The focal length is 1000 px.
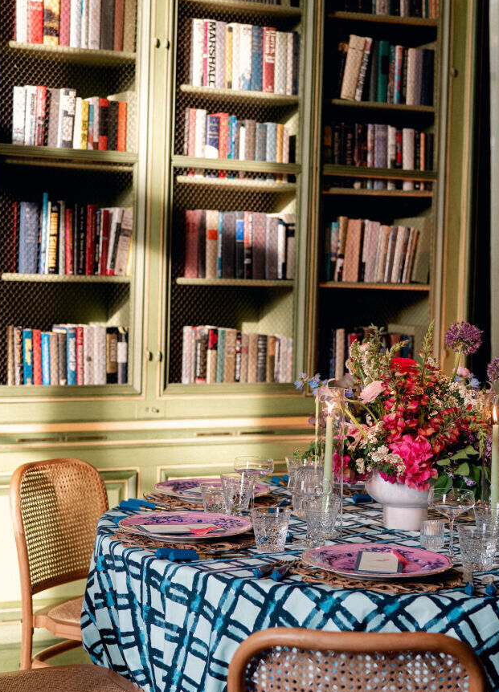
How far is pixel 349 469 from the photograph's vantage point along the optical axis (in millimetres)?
2365

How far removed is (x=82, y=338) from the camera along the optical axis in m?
3.54

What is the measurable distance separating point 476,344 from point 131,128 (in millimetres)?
1717

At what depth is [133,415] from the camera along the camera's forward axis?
3564 millimetres

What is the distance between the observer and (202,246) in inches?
145

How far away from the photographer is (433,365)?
230 cm

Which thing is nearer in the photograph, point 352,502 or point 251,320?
point 352,502

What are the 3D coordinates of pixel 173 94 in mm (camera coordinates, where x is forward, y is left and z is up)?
(3556, 271, 902)

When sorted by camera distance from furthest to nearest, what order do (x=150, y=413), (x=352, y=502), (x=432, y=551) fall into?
(x=150, y=413)
(x=352, y=502)
(x=432, y=551)

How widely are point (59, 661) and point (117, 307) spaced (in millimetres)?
1262

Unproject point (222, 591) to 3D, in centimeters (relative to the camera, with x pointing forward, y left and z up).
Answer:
(185, 5, -45)

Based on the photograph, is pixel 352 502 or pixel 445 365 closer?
pixel 352 502

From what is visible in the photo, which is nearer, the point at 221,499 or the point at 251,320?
the point at 221,499

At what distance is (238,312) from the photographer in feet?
13.0

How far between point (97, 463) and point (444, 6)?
2.22 meters

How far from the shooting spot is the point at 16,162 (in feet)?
11.1

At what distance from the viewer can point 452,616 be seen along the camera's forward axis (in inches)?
69.6

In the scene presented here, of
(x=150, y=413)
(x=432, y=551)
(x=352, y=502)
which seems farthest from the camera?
(x=150, y=413)

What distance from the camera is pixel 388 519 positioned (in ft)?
7.56

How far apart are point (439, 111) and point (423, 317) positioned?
0.82 metres

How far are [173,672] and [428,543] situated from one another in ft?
1.86

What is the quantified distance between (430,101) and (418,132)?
0.42 ft

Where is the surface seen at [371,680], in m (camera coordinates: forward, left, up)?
(1.51, -0.18, -0.49)
